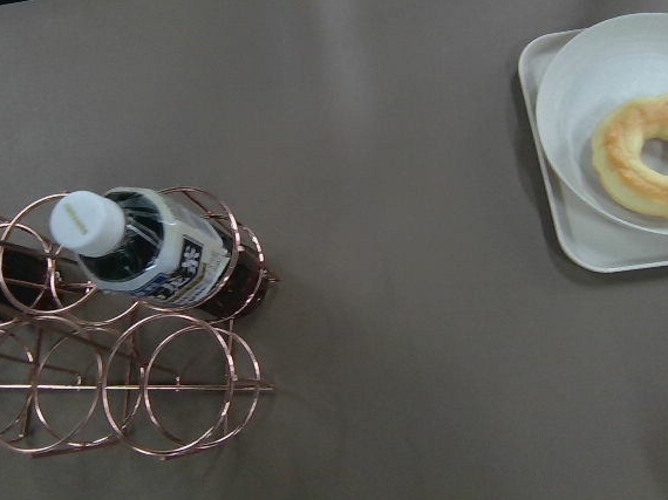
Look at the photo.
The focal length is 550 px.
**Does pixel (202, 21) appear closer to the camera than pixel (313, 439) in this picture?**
No

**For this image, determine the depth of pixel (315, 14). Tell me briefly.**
Approximately 530 mm.

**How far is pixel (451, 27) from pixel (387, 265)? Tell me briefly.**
Best guess: 237 mm.

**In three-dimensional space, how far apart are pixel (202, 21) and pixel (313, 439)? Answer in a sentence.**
I'd say 412 mm.

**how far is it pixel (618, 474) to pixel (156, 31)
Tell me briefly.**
Approximately 565 mm.

